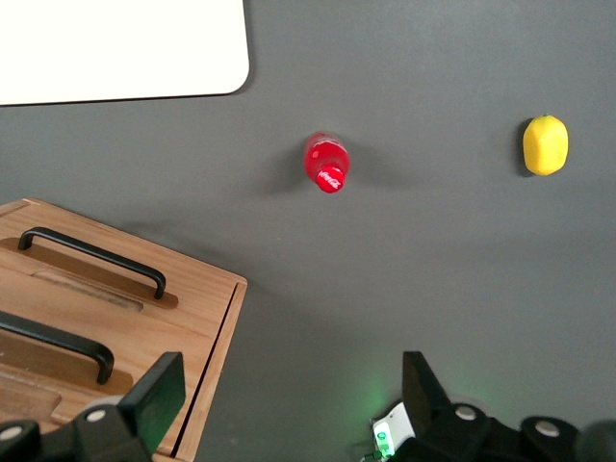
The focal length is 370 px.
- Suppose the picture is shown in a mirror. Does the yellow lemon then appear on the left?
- yes
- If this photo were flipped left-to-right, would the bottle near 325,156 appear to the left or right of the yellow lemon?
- right
